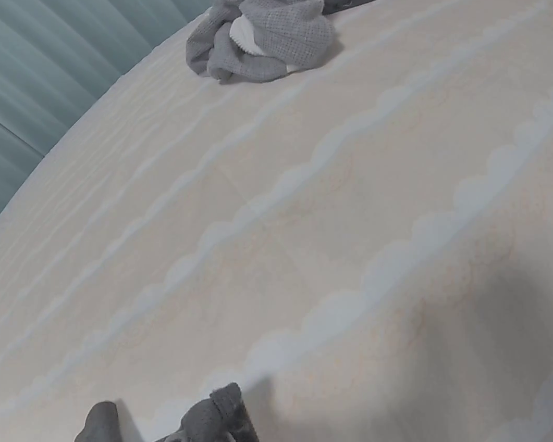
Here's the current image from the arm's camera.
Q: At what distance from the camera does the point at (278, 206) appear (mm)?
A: 152 millimeters
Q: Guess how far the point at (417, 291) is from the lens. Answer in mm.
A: 101 millimeters
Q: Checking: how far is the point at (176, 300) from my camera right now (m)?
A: 0.14 meters
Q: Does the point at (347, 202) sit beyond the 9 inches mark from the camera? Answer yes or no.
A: no
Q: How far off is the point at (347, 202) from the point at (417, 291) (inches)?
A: 2 inches
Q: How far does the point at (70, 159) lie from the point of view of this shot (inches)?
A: 21 inches
